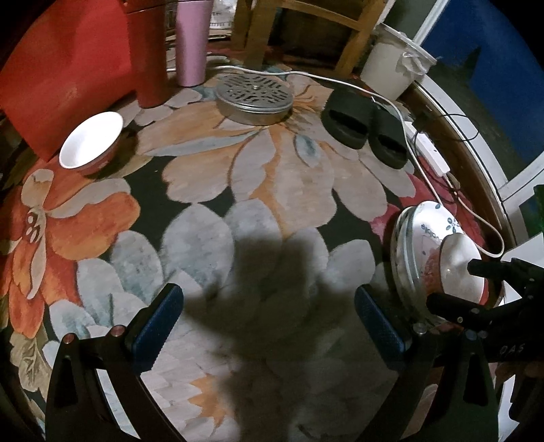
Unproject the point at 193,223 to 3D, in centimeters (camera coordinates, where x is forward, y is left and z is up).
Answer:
(22.4, 8.7, 0.3)

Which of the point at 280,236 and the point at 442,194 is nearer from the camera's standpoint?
the point at 280,236

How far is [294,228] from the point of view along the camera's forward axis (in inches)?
9.85

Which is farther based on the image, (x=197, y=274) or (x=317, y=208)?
(x=317, y=208)

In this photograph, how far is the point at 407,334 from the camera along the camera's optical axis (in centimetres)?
6.3

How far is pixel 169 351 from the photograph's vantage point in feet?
0.54

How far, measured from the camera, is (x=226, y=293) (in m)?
0.20

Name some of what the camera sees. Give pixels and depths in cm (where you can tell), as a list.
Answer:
- chair legs (353,37)
- white bowl (91,141)
- round tin (254,99): 28.7 cm
- flowered rug (258,190): 26.1 cm

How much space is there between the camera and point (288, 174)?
0.28 metres

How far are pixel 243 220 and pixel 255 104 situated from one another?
181mm

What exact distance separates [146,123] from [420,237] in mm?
468

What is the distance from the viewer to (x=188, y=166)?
25.2 centimetres

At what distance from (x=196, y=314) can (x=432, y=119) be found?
2.162 feet

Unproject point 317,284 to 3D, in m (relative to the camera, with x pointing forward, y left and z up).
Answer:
(0.228, -0.052, -0.066)

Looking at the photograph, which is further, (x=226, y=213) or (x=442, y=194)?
(x=442, y=194)

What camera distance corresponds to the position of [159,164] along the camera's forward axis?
243 millimetres

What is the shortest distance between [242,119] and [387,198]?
0.27m

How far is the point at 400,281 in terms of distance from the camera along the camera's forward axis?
0.717 ft
